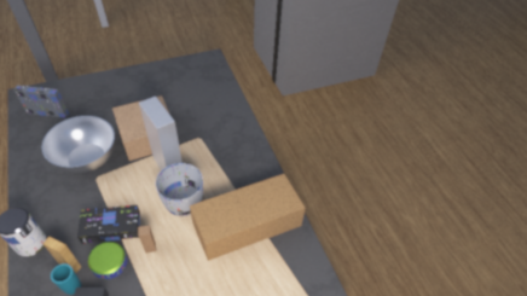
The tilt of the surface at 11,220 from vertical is 90 degrees.
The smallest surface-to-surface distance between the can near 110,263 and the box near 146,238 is 4cm.
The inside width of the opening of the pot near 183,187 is 12cm.
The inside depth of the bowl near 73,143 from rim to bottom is 7cm.
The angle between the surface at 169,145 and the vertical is 0 degrees.
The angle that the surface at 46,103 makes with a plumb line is 0 degrees.
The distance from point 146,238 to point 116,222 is 12cm.
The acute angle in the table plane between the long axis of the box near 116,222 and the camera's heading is 79 degrees.
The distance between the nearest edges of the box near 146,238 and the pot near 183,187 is 8cm.
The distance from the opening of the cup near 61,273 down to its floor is 7cm.
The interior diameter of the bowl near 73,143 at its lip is 18cm.
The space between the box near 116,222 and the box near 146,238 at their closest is 3cm.
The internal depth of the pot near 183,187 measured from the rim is 8cm.
